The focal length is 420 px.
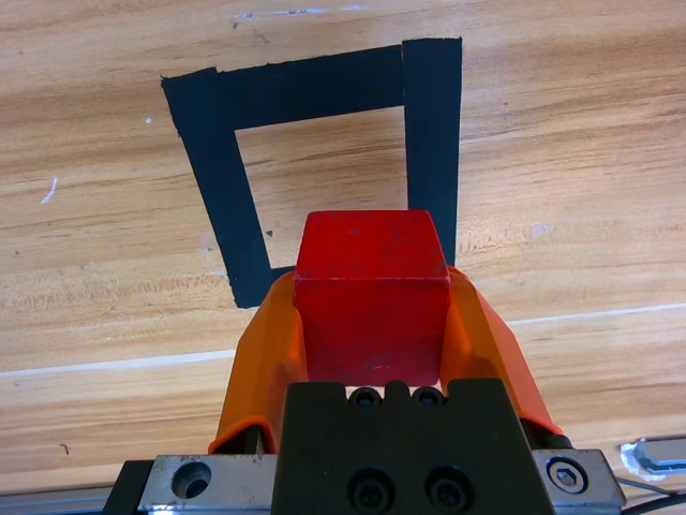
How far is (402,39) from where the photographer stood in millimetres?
138

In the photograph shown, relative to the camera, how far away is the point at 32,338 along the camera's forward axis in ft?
0.689

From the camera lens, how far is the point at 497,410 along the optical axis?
0.244 ft

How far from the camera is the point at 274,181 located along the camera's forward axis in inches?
6.51

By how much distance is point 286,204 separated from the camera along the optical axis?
0.171m

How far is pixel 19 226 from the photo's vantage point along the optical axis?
6.88 inches

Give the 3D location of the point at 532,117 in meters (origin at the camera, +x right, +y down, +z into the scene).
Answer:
(0.069, -0.052, 0.153)

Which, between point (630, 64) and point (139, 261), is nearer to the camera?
point (630, 64)

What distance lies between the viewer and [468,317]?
0.109 meters

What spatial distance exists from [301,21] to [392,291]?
0.092 meters

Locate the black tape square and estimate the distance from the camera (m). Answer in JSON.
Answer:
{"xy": [215, 161], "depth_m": 0.160}

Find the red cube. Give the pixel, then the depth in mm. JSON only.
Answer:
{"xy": [371, 302], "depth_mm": 114}

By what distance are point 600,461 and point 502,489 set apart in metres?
0.025

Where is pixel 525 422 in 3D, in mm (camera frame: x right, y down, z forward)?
(37, 33, 85)

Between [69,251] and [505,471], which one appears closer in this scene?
[505,471]

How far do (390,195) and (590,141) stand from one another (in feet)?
0.254

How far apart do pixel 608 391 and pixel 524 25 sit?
206mm

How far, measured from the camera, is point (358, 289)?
0.367 feet

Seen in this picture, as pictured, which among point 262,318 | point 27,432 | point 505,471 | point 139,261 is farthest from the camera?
point 27,432
